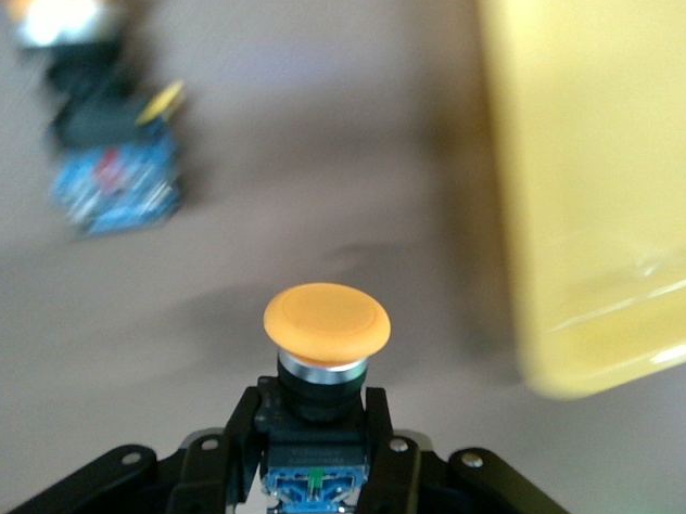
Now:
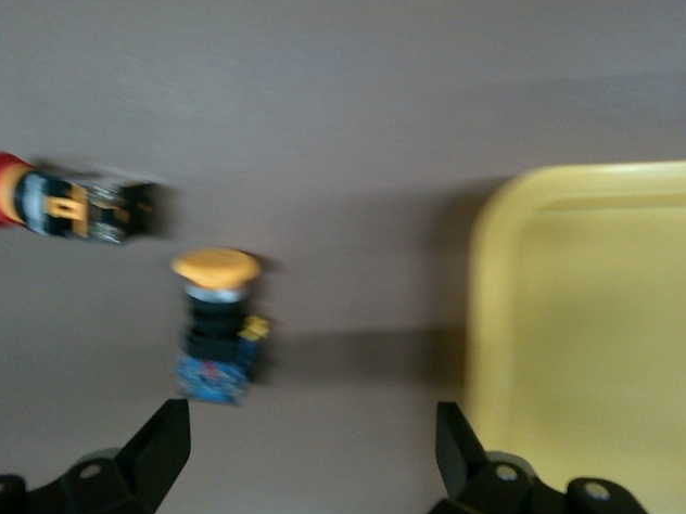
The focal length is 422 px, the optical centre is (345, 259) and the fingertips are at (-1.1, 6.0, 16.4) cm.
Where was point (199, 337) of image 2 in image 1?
[73, 115]
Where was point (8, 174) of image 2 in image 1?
out of view
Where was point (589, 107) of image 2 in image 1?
out of view
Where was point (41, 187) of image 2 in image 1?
out of view
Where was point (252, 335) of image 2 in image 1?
[162, 112]
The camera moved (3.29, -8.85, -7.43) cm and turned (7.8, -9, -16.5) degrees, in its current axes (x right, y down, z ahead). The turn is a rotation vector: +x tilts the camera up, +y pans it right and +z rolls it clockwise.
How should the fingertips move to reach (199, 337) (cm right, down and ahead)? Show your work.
In image 1: (73, 115)
Lens distortion: small
With the camera's turn undone = (73, 115) rotated by (-7.8, 9, 16.5) degrees = (204, 131)
Parallax in y = 131 - 337 = -206 px
Pixels from centre = 131 - 259 = -128 px
Depth = (focal length * move down - pixels from centre * move ahead) / parallax = (422 * (-8.85) - (-128) * (-7.43)) / (-206) = (-3734.7 - 951.04) / (-206) = -4685.74 / (-206) = 22.7 cm
Right of the camera = (x - centre x) * depth / focal length = (199 - 345) * 22.7 / 422 = -7.9 cm
Down from the camera = (y - centre y) * depth / focal length = (337 - 259) * 22.7 / 422 = 4.2 cm
Offset = (right, down, depth) - fingertips = (-7.9, 4.2, 22.7) - (-1.1, 6.0, 16.4) = (-6.8, -1.8, 6.3) cm
If I closed now, would that point be between the fingertips? no
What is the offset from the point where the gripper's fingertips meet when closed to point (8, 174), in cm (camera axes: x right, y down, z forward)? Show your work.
In image 1: out of view, so can't triangulate
Depth by eye ~ 19.3 cm
Right of the camera ~ -15.7 cm
Down from the camera ~ -4.0 cm
Offset = (right, down, depth) - fingertips = (-15.7, -4.0, 19.3) - (-1.1, 6.0, 16.4) = (-14.6, -10.0, 2.9) cm
If I closed now, would that point be between the fingertips? no
